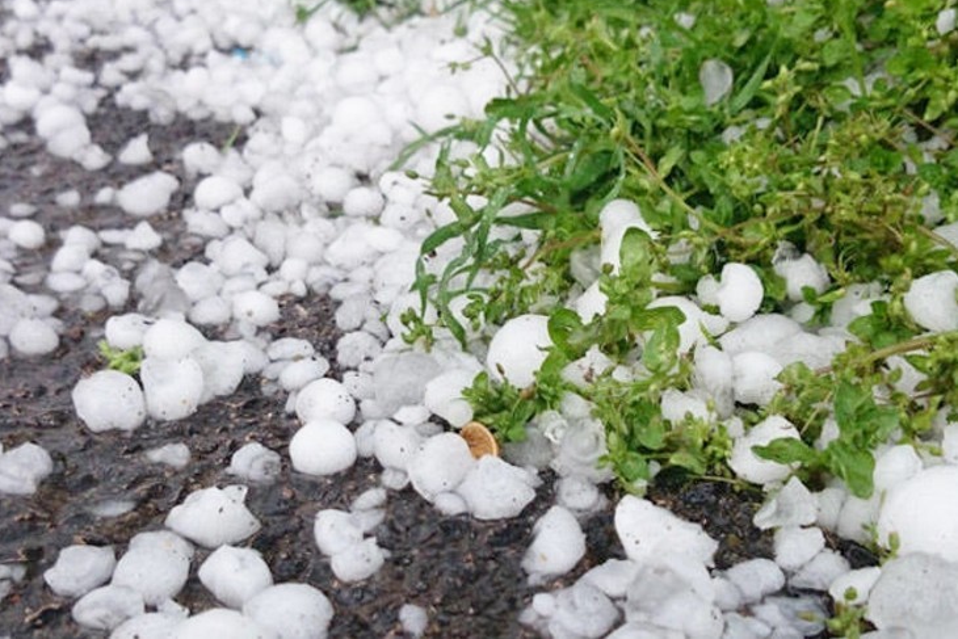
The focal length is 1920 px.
### The white ice ball at [214, 517], length end to end? Answer in mm. Roughly is fine. Reply in plain English.
The length of the white ice ball at [214, 517] is about 18 millimeters.

